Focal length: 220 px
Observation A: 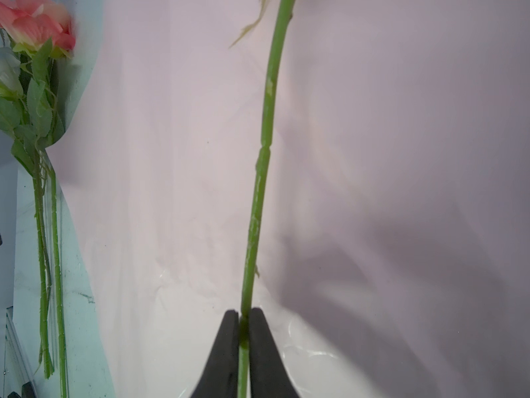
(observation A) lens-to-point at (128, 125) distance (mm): 171
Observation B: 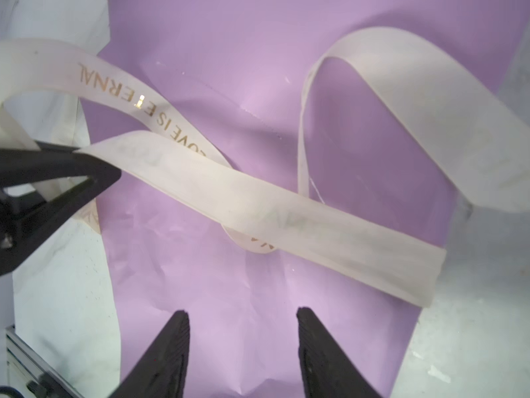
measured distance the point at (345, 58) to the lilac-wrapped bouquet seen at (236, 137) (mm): 67
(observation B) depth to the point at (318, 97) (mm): 119
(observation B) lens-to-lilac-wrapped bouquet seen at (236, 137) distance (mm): 135
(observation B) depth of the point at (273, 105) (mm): 125
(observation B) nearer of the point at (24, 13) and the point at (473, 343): point at (473, 343)
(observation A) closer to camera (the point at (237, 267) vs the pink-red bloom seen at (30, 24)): point at (237, 267)
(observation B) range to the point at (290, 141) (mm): 127
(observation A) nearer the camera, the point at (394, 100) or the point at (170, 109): point at (394, 100)
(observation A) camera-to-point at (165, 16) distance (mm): 144
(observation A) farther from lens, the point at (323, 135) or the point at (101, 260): point at (101, 260)
